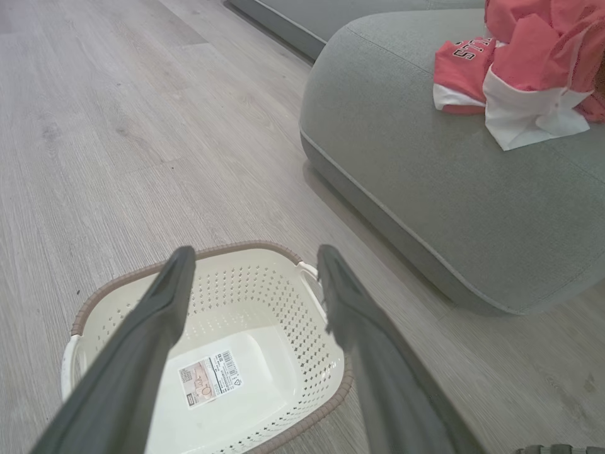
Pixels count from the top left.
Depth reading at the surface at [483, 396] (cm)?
The camera is 55.7 centimeters from the surface at [483, 396].
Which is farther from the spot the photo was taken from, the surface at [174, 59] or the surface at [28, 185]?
That would be the surface at [174, 59].
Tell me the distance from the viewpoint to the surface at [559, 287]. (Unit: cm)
I'd estimate 45.9 centimeters.
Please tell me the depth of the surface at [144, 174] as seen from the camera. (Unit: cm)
I'd estimate 68.9 centimeters.
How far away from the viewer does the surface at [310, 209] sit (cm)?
Maybe 74.0 centimeters.
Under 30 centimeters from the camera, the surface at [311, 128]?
No
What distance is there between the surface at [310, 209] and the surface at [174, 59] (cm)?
I get 82.1 centimeters.
